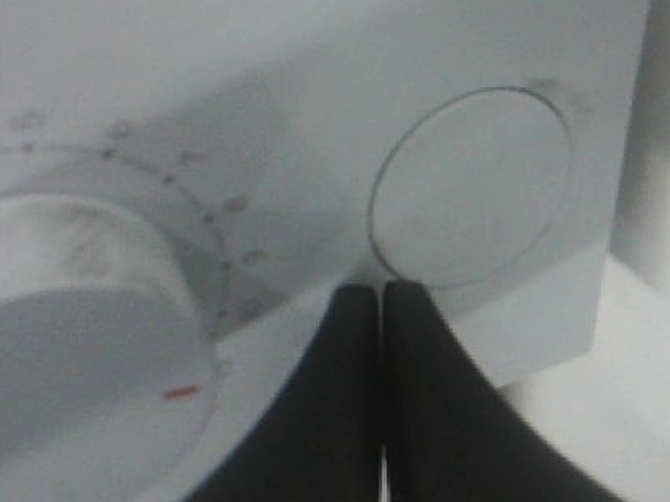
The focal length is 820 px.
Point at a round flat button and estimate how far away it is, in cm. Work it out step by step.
Pixel: (478, 185)
Edges: (392, 272), (549, 105)
Apparent span = √((549 - 392)² + (272 - 105)²) = 229 px
Physical span ≈ 3.4 cm
Depth = focal length · physical span / apparent span = 820 · 3.4 / 229 = 12.2 cm
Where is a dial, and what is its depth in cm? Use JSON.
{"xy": [33, 366], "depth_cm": 8.4}
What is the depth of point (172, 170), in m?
0.099
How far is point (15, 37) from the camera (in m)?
0.085
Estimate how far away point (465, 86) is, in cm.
11.3
